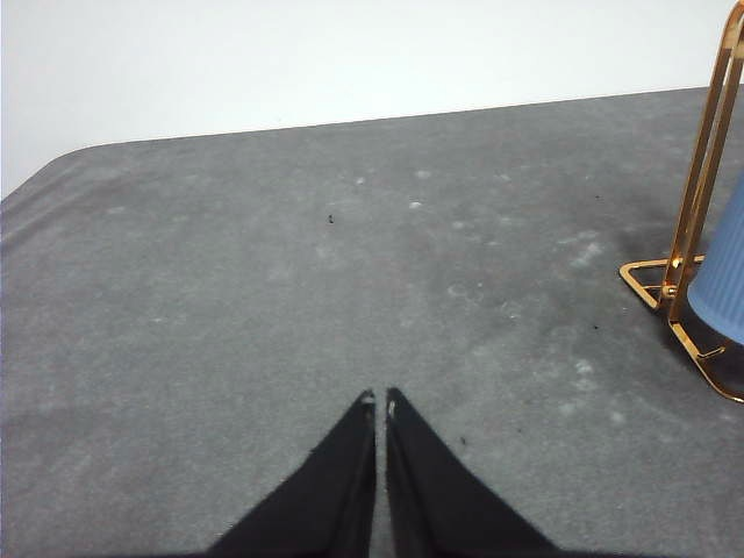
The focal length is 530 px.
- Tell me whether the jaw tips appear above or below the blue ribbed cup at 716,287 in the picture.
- Below.
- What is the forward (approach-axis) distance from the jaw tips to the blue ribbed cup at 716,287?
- 10.9 cm.
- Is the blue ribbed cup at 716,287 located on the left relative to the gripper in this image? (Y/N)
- N
